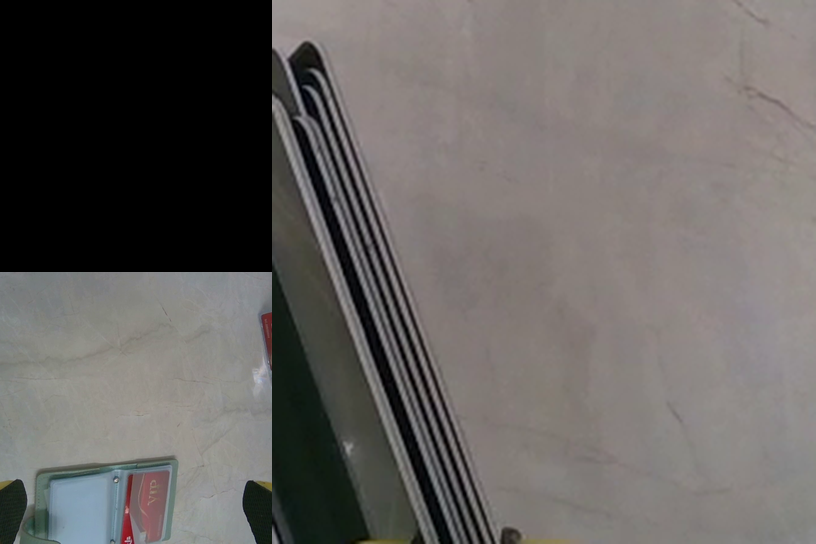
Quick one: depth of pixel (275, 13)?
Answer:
8.3 inches
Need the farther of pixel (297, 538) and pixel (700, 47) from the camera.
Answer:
Pixel (700, 47)
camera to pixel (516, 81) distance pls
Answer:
8.4 inches
